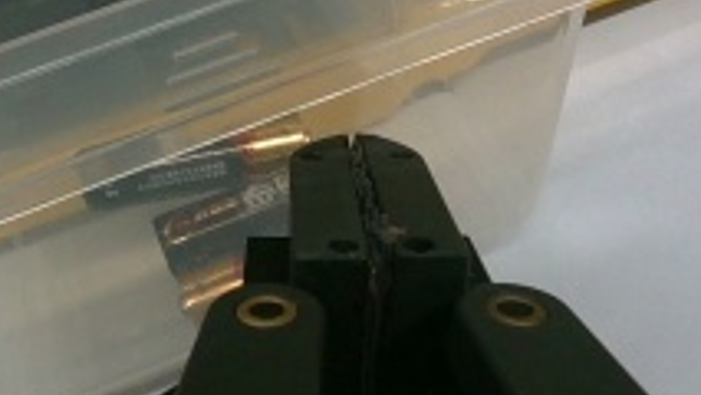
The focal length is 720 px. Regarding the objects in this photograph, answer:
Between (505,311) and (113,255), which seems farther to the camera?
(113,255)

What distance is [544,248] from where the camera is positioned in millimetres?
171

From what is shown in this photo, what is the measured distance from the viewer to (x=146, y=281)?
0.113m

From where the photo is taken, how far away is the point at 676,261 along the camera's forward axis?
168 millimetres

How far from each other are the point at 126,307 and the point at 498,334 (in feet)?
0.231

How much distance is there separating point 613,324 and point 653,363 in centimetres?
1.1

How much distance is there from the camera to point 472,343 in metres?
0.068

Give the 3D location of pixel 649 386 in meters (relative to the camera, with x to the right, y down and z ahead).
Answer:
(0.060, 0.038, 0.151)

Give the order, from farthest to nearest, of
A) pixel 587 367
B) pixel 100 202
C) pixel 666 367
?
1. pixel 666 367
2. pixel 100 202
3. pixel 587 367

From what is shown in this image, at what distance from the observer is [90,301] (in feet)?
0.368

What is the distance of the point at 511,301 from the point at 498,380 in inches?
0.47

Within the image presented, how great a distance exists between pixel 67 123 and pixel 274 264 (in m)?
0.029

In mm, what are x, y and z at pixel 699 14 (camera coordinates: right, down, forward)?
(101, -53, 216)

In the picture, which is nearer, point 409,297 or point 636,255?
point 409,297

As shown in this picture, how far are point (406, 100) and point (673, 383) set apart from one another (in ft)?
0.290

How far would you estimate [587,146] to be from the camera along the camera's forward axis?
18.9cm

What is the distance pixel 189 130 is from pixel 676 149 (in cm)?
14.4

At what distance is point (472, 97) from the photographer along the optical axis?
4.44 inches

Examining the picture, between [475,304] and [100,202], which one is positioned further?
[100,202]

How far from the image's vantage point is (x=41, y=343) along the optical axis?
0.116 metres

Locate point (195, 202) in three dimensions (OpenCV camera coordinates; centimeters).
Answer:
(-2.2, 0.1, 10.2)

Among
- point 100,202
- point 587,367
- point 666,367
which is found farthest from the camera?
point 666,367

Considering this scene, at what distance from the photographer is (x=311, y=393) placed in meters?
0.060
